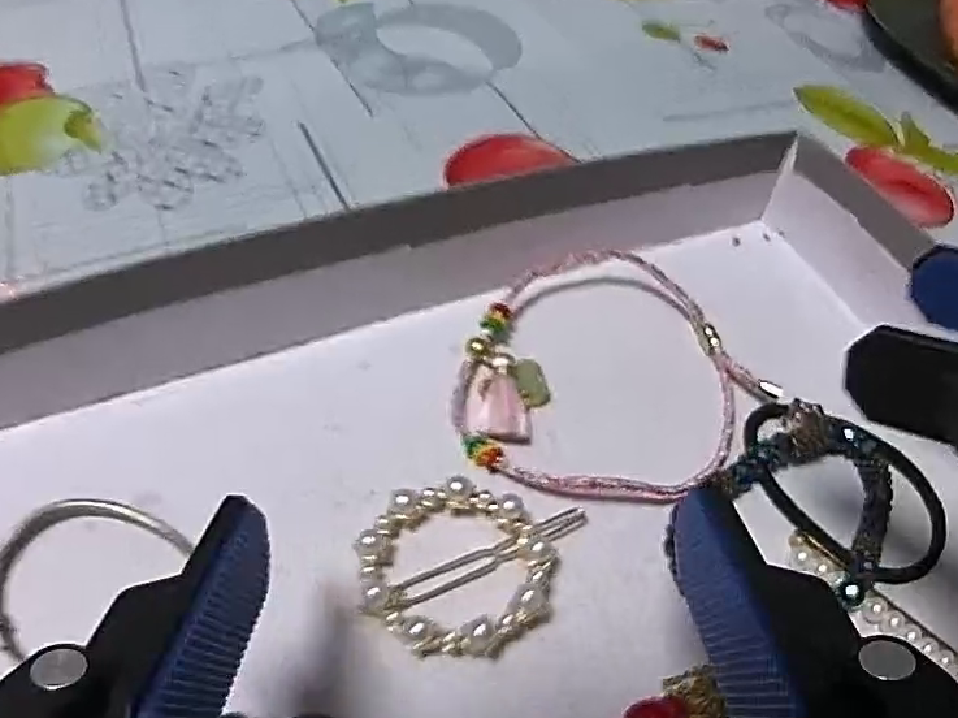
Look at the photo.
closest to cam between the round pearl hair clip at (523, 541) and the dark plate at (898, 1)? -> the round pearl hair clip
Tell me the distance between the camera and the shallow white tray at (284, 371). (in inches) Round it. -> 8 in
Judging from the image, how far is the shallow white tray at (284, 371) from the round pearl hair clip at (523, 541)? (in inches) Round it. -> 3 in
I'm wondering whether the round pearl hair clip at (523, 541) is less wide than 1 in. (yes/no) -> no
